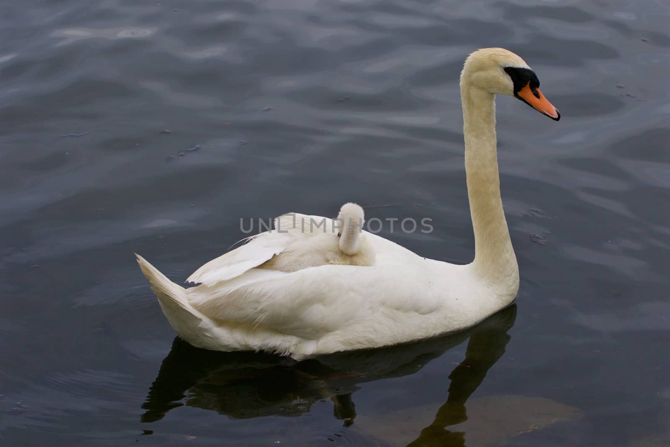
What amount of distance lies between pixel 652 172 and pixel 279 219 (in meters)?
4.39

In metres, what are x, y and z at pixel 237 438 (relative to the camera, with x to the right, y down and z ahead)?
(-0.63, 1.39, 5.14)

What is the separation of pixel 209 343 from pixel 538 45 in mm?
6865

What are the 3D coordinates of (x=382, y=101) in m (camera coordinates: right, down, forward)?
(0.57, -1.47, 9.61)

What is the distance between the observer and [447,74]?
33.3 ft

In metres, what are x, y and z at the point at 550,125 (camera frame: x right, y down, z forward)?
(2.51, -1.13, 9.24)

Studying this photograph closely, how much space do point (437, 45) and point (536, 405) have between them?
6.41 m

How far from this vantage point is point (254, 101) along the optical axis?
9.53 meters

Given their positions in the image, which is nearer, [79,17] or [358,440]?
[358,440]

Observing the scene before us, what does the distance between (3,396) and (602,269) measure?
494 cm

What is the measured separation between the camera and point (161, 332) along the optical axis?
245 inches

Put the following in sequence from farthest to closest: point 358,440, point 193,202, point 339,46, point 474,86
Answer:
point 339,46
point 193,202
point 474,86
point 358,440

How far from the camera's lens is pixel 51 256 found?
273 inches

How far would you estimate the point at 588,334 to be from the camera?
6254 millimetres

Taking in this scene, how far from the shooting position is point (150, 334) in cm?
617

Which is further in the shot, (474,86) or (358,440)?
(474,86)

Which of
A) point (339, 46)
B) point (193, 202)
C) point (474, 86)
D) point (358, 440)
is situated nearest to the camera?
point (358, 440)

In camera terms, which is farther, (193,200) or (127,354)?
(193,200)

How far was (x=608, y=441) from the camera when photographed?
5.26 metres

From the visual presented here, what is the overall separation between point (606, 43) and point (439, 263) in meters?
5.73

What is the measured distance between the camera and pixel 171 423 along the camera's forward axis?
5273mm

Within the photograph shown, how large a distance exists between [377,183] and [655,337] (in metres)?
3.17

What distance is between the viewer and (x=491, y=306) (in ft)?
21.1
